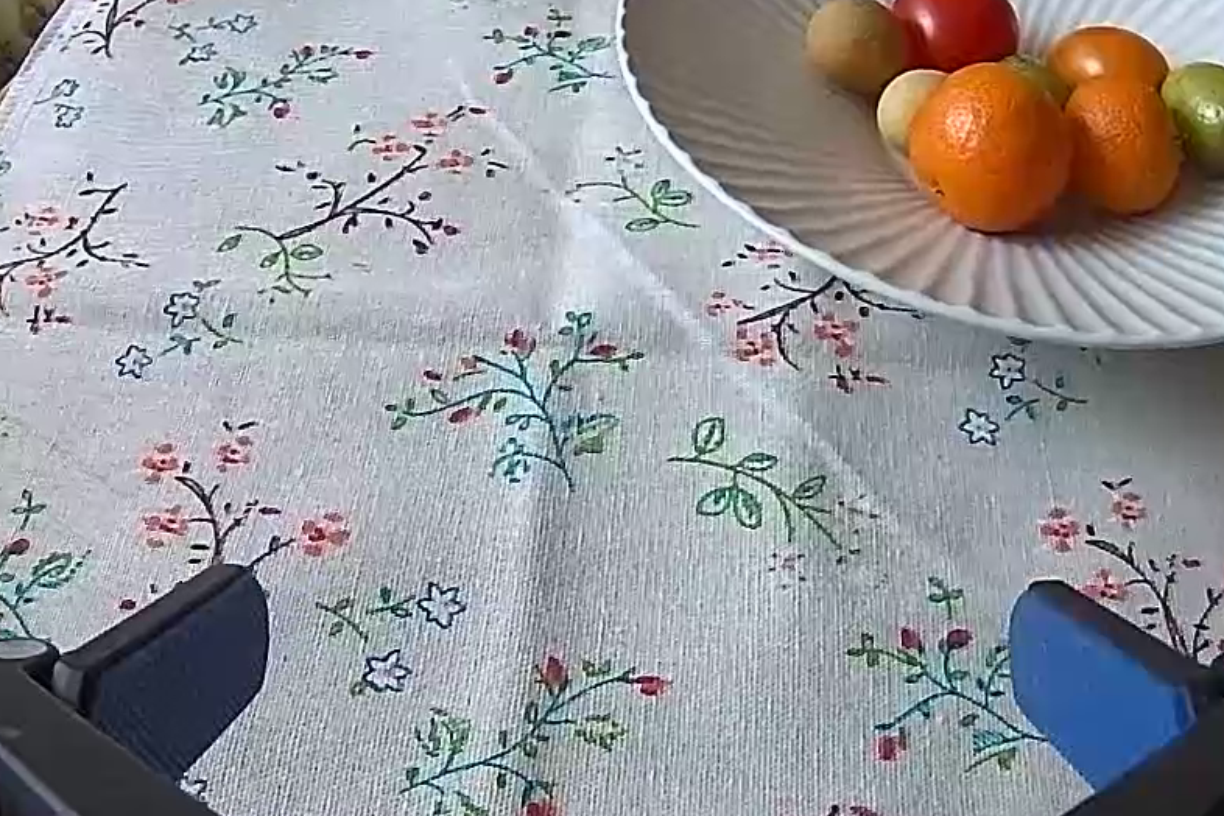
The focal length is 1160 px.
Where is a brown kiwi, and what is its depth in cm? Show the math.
Location: (854, 42)
Edges: (818, 8), (893, 79)
Span in the image = sqrt((893 - 818)^2 + (79 - 8)^2) = 103 px
Actual span: about 2.8 cm
Distance = focal length * actual span / span in the image = 1160 * 2.8 / 103 = 31.5 cm
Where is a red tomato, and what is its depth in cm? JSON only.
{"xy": [956, 14], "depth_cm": 30.5}
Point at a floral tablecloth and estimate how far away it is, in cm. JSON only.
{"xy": [425, 341], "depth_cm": 26.7}
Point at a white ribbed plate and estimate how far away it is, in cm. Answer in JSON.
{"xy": [801, 170], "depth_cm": 27.5}
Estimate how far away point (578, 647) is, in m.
0.219
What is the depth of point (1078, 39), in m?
0.299
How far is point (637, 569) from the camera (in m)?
0.231
